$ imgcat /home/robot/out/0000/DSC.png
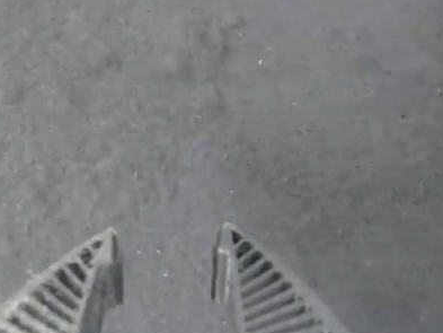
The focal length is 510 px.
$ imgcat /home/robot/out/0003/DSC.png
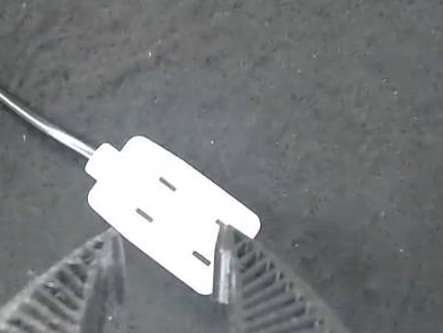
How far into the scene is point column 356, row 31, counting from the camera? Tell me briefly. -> I'd say 193 mm.
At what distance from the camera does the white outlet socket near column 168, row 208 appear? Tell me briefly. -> Looks like 157 mm.
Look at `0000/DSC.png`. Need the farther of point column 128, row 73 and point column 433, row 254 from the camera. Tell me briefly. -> My answer is point column 128, row 73.
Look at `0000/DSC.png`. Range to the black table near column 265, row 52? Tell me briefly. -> The camera is 192 mm from the black table near column 265, row 52.
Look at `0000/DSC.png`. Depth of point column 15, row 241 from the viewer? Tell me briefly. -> 185 mm.
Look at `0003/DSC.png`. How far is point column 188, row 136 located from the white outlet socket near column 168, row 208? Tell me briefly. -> Just about 32 mm.
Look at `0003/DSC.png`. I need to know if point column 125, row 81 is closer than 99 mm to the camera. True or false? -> False.
